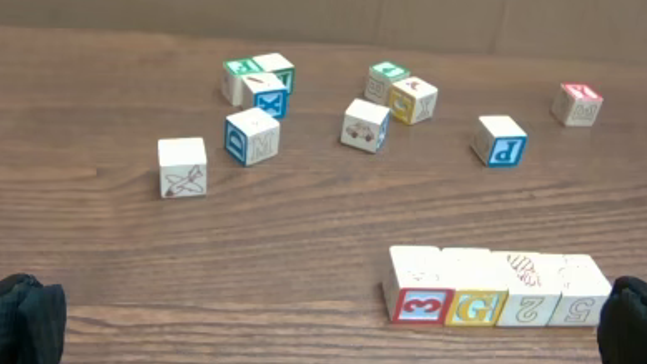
Operator: Taking the small pale cube located at (366, 120) as the reference point, is the blue-faced cube located at (499, 138) to the right or to the left in the picture?
Robot: right
Operator: Based on the image, is the blue-faced cube located at (499, 138) more than 1.8 cm across? True or false?
Robot: true
Operator: Does the width of the small pale cube located at (366, 120) exceed 6 cm? True or false?
Robot: false
